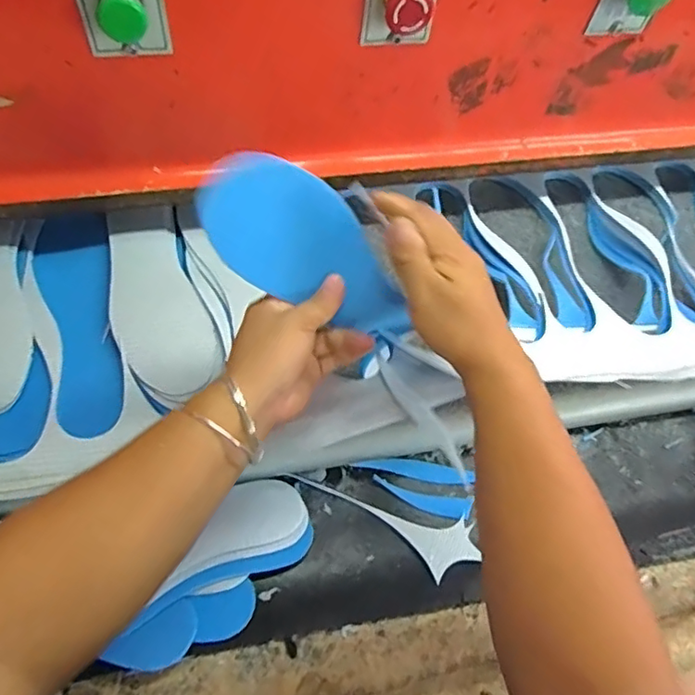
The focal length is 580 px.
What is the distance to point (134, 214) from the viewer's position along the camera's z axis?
593 mm

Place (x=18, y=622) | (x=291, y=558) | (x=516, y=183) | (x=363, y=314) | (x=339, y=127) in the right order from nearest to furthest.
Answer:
(x=18, y=622), (x=363, y=314), (x=291, y=558), (x=339, y=127), (x=516, y=183)

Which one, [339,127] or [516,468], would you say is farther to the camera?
[339,127]

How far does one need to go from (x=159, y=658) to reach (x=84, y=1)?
1.622 ft

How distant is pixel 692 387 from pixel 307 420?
16.22 inches

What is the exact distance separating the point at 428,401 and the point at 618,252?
0.333 m

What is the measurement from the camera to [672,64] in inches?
23.08

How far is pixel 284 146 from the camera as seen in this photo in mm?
581

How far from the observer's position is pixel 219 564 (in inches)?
19.66

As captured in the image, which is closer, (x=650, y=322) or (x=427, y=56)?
(x=427, y=56)

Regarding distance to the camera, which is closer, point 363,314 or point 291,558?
point 363,314

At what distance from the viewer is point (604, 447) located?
61.0 centimetres

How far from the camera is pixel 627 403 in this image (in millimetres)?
613

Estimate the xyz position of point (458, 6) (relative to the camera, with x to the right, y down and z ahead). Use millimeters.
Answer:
(92, -284, 486)

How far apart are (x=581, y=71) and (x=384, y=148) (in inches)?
8.08

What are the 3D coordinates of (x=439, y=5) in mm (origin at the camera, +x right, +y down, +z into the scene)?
(76, -282, 480)

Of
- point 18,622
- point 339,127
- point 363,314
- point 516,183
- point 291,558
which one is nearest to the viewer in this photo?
point 18,622

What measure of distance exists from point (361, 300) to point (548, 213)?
354 mm

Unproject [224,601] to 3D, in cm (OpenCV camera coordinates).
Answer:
(-10.3, 21.4, 48.9)

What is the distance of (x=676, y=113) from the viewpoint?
63.8 centimetres

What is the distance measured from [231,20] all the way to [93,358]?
0.324 metres

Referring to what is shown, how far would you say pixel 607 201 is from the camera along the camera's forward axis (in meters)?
0.721

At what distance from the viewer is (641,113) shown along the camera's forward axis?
631 millimetres
